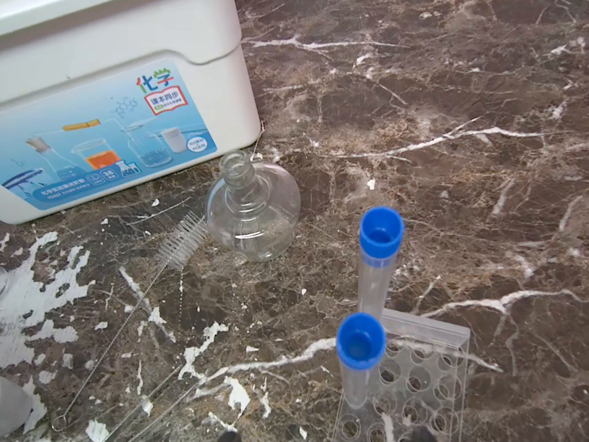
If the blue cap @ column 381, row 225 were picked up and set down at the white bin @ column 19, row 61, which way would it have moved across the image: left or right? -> Left
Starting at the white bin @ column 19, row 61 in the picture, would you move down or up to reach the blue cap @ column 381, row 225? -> Down
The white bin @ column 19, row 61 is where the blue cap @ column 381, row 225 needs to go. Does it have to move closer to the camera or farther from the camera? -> Farther
